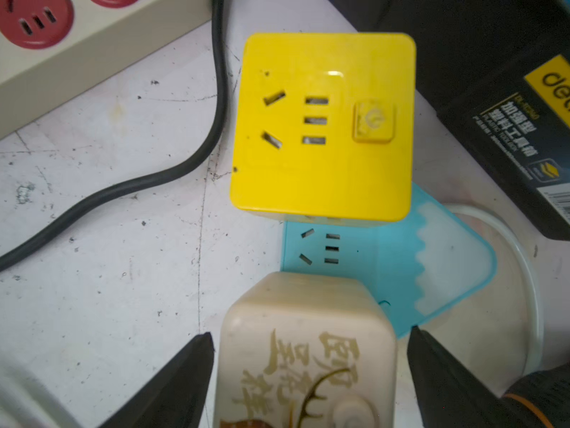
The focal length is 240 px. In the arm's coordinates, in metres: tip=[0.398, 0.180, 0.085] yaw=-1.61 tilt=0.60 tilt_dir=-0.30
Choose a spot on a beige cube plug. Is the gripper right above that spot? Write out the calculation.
Beige cube plug: pixel (302, 352)
Spot straight below the gripper: (309, 346)
Gap right in the image ≈ -0.006 m
Gap up in the image ≈ 0.008 m, after correcting for the viewing angle (in raw pixels, the point is below the landing spot)
Image right, in the arm's axes = (cos(yaw), sin(yaw)) = (cos(-1.61), sin(-1.61)) = (-0.039, -0.999)
Image up, in the arm's axes = (-sin(yaw), cos(yaw)) = (0.999, -0.039)
Move = gap right × image right + gap up × image up = -0.006 × (-0.039, -0.999) + 0.008 × (0.999, -0.039) = (0.008, 0.006) m
Goal = tip + move = (0.398, 0.180) + (0.008, 0.006) = (0.406, 0.186) m
Distance to move = √(0.008² + 0.006²) = 0.010 m
Lined up (within 0.02 m)? 0.010 < 0.02, so yes
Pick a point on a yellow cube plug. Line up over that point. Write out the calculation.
Yellow cube plug: pixel (325, 126)
Spot straight below the gripper: (309, 346)
Gap right in the image ≈ 0.000 m
Gap up in the image ≈ 0.073 m
Image right, in the arm's axes = (cos(yaw), sin(yaw)) = (cos(-1.61), sin(-1.61)) = (-0.039, -0.999)
Image up, in the arm's axes = (-sin(yaw), cos(yaw)) = (0.999, -0.039)
Move = gap right × image right + gap up × image up = 0.000 × (-0.039, -0.999) + 0.073 × (0.999, -0.039) = (0.073, -0.003) m
Goal = tip + move = (0.398, 0.180) + (0.073, -0.003) = (0.471, 0.177) m
Distance to move = √(0.073² + (-0.003)²) = 0.073 m
Lined up before moving (within 0.02 m)? 0.073 ≥ 0.02, so no
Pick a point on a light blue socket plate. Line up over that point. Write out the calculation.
Light blue socket plate: pixel (376, 251)
Spot straight below the gripper: (309, 346)
Gap right in the image ≈ 0.041 m
Gap up in the image ≈ 0.033 m
Image right, in the arm's axes = (cos(yaw), sin(yaw)) = (cos(-1.61), sin(-1.61)) = (-0.039, -0.999)
Image up, in the arm's axes = (-sin(yaw), cos(yaw)) = (0.999, -0.039)
Move = gap right × image right + gap up × image up = 0.041 × (-0.039, -0.999) + 0.033 × (0.999, -0.039) = (0.031, -0.042) m
Goal = tip + move = (0.398, 0.180) + (0.031, -0.042) = (0.429, 0.138) m
Distance to move = √(0.031² + (-0.042)²) = 0.052 m
Lined up before moving (within 0.02 m)? 0.052 ≥ 0.02, so no
